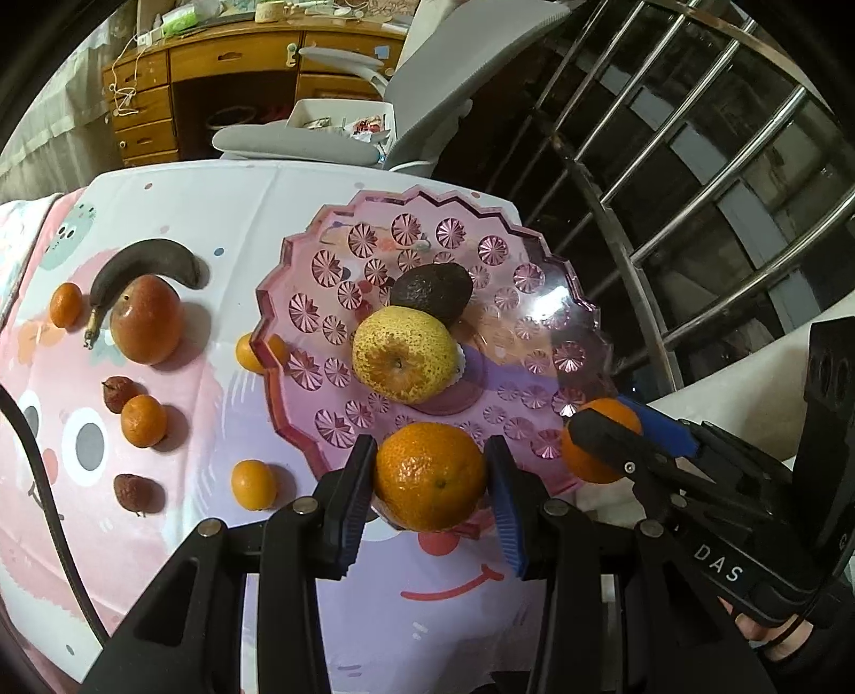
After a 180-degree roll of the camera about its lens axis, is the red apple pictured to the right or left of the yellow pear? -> Right
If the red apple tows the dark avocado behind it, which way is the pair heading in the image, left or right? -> Left
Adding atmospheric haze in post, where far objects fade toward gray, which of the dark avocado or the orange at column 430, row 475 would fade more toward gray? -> The dark avocado
